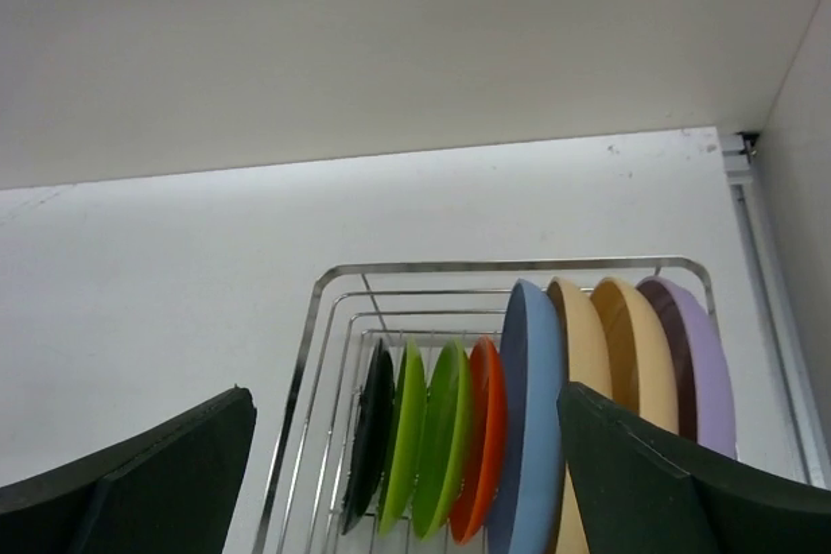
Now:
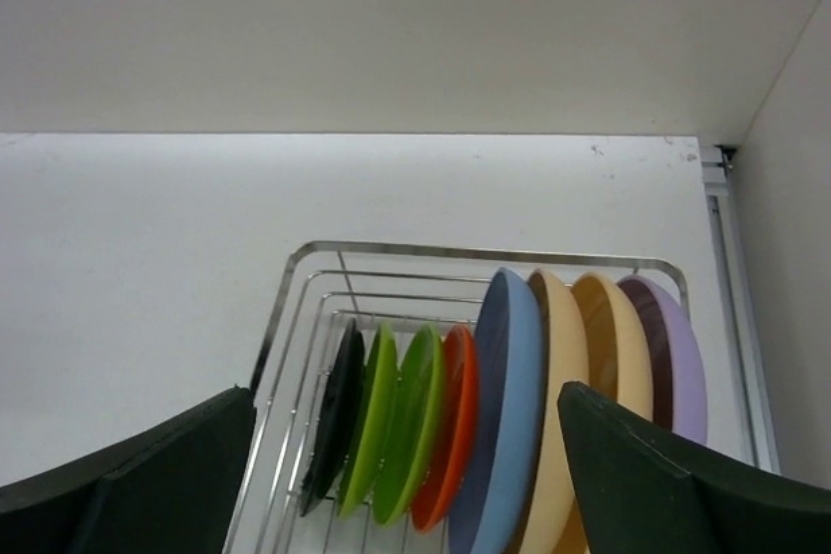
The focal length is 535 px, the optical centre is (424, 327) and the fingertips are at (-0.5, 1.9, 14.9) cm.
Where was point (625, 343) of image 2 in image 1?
[644, 346]
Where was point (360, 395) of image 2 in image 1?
[390, 411]
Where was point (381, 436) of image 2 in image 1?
[414, 450]
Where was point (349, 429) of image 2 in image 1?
[382, 445]
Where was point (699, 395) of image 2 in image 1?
[724, 395]
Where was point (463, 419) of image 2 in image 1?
[492, 430]
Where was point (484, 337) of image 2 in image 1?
[508, 348]
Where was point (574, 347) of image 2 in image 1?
[593, 353]
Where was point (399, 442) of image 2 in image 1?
[432, 456]
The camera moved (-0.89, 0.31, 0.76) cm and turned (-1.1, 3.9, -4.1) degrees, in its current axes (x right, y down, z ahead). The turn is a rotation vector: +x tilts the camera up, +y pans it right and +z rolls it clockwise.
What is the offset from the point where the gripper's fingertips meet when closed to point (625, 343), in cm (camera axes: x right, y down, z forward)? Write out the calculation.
Match in image 1: (644, 346)
Lens distortion: small
With the camera's turn undone = (644, 346) rotated by (1.1, -3.9, 4.1) degrees = (601, 349)
Parallax in x = 601 - 625 = -24 px
Pixels from centre = 601 - 424 = 177 px
Depth = (focal length * move right - pixels from centre * move ahead) / parallax = (535 * (-0.89) - 177 * 0.76) / (-24) = (-476.15 - 134.52) / (-24) = -610.67 / (-24) = 25.4 cm
Right of the camera = (x - centre x) * depth / focal length = (625 - 424) * 25.4 / 535 = 9.5 cm
Down from the camera = (y - centre y) * depth / focal length = (343 - 327) * 25.4 / 535 = 0.8 cm
Offset = (right, down, depth) - fingertips = (9.5, 0.8, 25.4) - (-0.5, 1.9, 14.9) = (10.0, -1.1, 10.5) cm
Would closing now pinch that exact spot? no
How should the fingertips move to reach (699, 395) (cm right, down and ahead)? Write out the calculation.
Match in image 1: (724, 395)
Lens distortion: small
With the camera's turn undone = (724, 395) rotated by (1.1, -3.9, 4.1) degrees = (672, 402)
Parallax in x = 672 - 699 = -27 px
Pixels from centre = 672 - 424 = 248 px
Depth = (focal length * move right - pixels from centre * move ahead) / parallax = (535 * (-0.89) - 248 * 0.76) / (-27) = (-476.15 - 188.48) / (-27) = -664.63 / (-27) = 24.6 cm
Right of the camera: about 12.8 cm
Down from the camera: about 3.2 cm
Offset = (right, down, depth) - fingertips = (12.8, 3.2, 24.6) - (-0.5, 1.9, 14.9) = (13.3, 1.3, 9.7) cm
Would closing now pinch that exact spot? no
